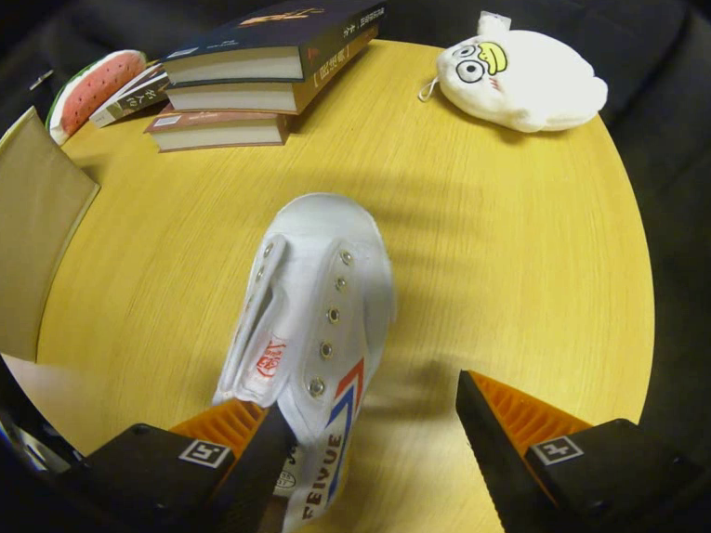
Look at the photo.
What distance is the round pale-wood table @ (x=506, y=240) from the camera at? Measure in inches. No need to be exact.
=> 9 inches.
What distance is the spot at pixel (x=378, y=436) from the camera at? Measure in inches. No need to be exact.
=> 7 inches.
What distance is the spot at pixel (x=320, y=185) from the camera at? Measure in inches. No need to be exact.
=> 10 inches.
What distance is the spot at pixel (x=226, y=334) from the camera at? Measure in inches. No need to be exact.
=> 8 inches.
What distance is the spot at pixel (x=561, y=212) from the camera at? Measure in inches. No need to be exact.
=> 9 inches.
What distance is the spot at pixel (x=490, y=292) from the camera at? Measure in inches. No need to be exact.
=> 8 inches.
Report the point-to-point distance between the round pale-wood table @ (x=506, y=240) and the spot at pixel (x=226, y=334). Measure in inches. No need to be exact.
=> It comes to 9 inches.
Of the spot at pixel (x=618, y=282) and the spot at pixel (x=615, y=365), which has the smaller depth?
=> Should be the spot at pixel (x=615, y=365).
